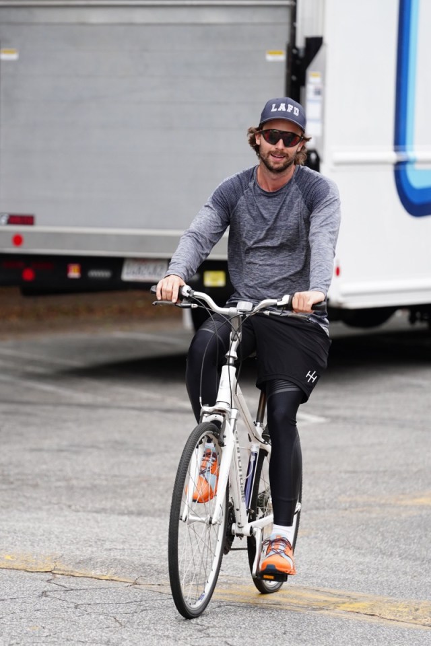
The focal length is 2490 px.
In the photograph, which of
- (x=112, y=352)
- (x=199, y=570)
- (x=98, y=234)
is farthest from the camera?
(x=112, y=352)

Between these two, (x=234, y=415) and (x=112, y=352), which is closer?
(x=234, y=415)

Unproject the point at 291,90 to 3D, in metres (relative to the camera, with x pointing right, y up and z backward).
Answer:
(0.66, 2.02, -21.62)

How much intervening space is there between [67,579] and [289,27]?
11850 millimetres

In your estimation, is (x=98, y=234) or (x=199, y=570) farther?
(x=98, y=234)

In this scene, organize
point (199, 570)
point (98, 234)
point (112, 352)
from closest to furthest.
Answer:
point (199, 570)
point (98, 234)
point (112, 352)

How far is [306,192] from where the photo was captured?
32.2 feet

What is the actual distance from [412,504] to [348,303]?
8101mm

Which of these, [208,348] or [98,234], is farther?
[98,234]

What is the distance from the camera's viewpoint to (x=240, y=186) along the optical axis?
392 inches

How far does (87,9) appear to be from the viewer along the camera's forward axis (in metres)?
22.4

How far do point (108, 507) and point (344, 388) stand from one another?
9.26 metres

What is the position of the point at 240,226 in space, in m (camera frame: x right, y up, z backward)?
(0.10, 0.38, -9.93)

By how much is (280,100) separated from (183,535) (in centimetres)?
193

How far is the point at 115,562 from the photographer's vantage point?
10969mm

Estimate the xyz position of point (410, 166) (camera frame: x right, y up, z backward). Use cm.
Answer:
(179, 144, -2289)

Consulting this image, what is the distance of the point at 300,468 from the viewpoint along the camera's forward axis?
9937 mm

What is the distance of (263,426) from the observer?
1020 cm

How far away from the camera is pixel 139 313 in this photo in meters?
37.7

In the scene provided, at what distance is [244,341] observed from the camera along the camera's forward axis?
9758mm

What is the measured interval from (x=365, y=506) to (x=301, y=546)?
5.93ft

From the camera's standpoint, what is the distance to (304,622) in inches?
366

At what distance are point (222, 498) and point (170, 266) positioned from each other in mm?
1036
